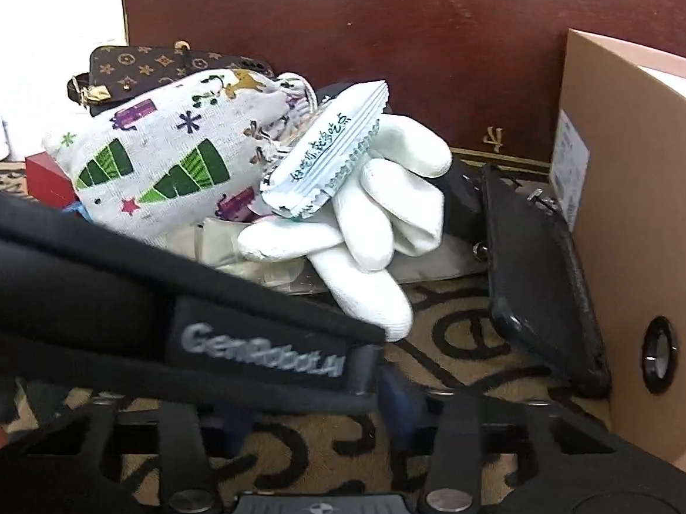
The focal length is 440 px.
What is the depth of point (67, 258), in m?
0.042
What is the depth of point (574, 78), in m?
0.228
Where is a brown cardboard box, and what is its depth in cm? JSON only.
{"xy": [661, 240], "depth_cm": 12.0}
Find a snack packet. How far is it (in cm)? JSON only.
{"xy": [326, 152], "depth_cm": 16.0}
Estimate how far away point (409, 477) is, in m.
0.131
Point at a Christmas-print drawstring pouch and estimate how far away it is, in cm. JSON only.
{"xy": [168, 158], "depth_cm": 19.8}
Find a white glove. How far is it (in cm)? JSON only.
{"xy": [367, 223], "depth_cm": 17.0}
